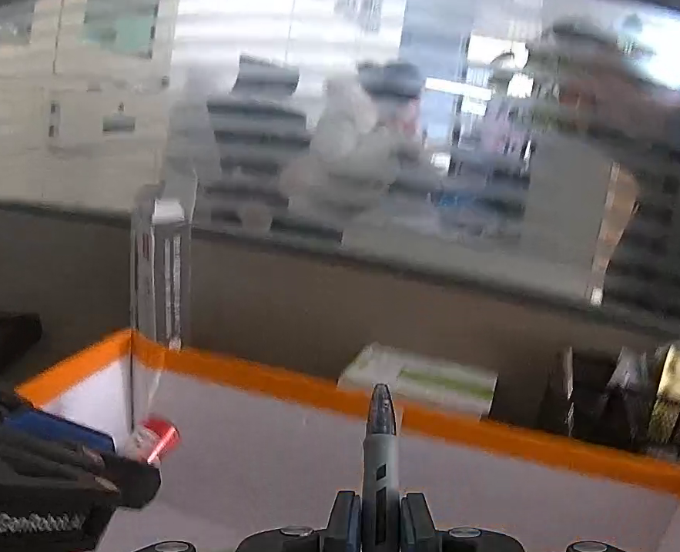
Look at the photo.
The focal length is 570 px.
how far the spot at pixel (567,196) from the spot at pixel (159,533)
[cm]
Roughly 31.0cm in a straight line.
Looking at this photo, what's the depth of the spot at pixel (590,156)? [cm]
It's 32.7cm away.
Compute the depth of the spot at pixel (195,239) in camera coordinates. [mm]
Looks like 421mm.
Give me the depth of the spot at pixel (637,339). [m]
About 0.329m from the camera.
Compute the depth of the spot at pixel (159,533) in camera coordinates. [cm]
I'd estimate 27.7cm.
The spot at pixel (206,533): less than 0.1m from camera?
No.
